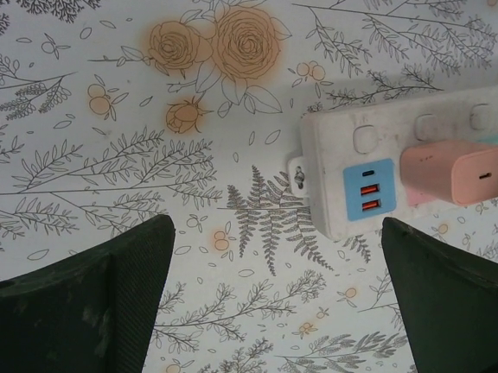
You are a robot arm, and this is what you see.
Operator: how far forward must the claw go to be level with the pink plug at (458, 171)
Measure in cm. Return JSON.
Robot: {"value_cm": 3}
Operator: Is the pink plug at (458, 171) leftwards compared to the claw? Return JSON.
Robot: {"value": false}
